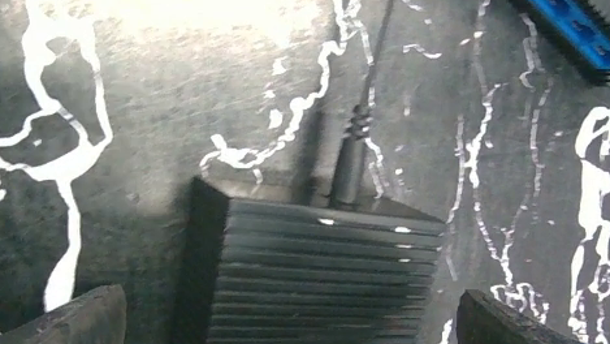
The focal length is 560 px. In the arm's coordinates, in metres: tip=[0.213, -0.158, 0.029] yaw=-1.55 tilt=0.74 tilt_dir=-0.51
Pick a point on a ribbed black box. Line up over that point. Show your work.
Ribbed black box: pixel (305, 274)
Going straight down, the gripper lands at: (287, 300)
Gap right in the image ≈ 0.002 m
Gap up in the image ≈ 0.009 m
Image right, in the arm's axes = (cos(yaw), sin(yaw)) = (cos(-1.55), sin(-1.55)) = (0.021, -1.000)
Image up, in the arm's axes = (-sin(yaw), cos(yaw)) = (1.000, 0.021)
Move = gap right * image right + gap up * image up = 0.002 * (0.021, -1.000) + 0.009 * (1.000, 0.021) = (0.009, -0.002) m
Target = tip + move = (0.213, -0.158) + (0.009, -0.002) = (0.222, -0.160) m
Length of the move = sqrt(0.009^2 + (-0.002)^2) = 0.009 m
Lined up to begin with (within 0.02 m)? 0.009 < 0.02, so yes
